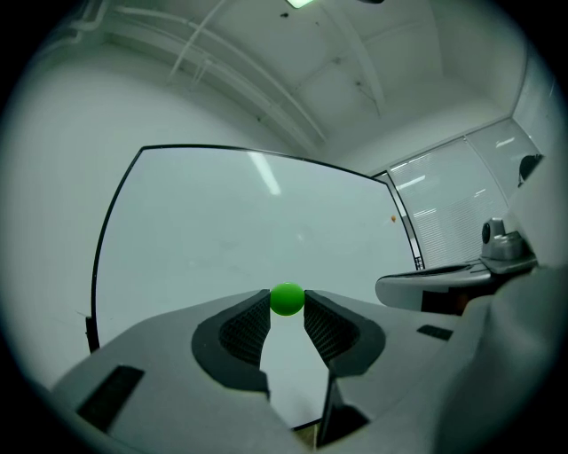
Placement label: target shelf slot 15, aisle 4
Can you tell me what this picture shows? A fisheye view past a gripper's two black fingers, with a bright green ball between them and a black-framed whiteboard behind.
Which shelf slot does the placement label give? The label gives shelf slot 15.
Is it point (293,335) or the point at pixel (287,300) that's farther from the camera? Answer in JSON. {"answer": "point (293,335)"}
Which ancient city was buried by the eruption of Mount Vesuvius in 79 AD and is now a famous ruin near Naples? Pompeii
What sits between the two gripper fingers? A bright green ball
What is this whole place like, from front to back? In front is a pale gripper with two black ridged fingers and a green ball between their tips. Behind it a large whiteboard with a black frame stands against a pale wall, with windows and a grey device off to the right. Pipes run along the white ceiling above.
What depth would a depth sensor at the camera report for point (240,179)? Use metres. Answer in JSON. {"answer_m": 0.375}
